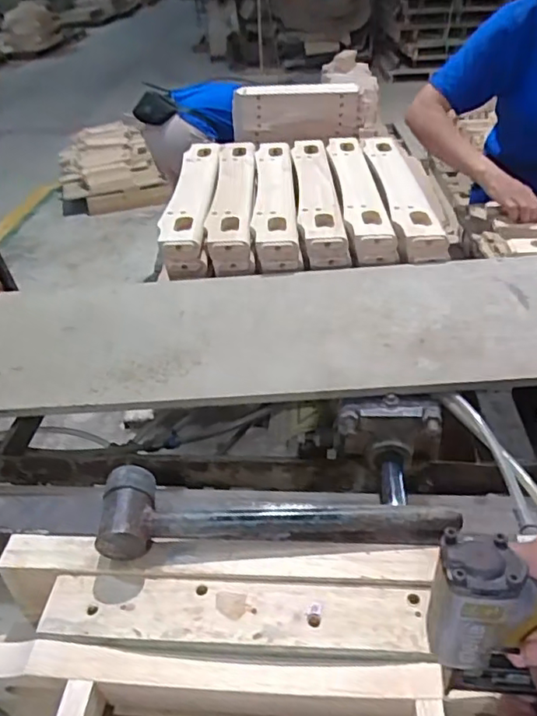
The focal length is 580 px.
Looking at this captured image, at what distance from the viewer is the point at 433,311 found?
770 millimetres

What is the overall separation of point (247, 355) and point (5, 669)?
15.82 inches

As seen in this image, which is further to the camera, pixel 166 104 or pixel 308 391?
pixel 166 104

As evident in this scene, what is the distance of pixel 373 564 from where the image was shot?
518mm

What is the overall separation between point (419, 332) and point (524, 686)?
423mm

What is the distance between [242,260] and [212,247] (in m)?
0.051

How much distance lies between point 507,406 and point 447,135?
702 mm

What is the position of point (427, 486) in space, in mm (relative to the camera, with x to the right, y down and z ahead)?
(188, 151, 688)

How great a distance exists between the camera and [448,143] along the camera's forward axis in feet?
4.096

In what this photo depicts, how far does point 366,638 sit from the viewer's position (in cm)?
47.1

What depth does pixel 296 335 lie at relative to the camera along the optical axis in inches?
29.36

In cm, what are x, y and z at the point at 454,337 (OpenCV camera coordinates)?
(23.0, -2.5, 72.7)

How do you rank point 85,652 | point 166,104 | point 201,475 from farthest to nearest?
point 166,104, point 201,475, point 85,652

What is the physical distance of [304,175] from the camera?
1114mm

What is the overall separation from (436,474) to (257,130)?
1.078 m

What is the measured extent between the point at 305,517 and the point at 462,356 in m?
0.286

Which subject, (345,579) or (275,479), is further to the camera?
(275,479)

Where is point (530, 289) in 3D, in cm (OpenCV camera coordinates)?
(35.3, -9.2, 79.2)

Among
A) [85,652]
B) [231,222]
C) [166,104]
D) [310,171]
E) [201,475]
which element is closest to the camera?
[85,652]

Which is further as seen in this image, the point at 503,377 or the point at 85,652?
the point at 503,377

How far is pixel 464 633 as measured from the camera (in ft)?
1.192

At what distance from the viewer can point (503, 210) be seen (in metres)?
1.219

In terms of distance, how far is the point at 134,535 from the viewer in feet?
1.685
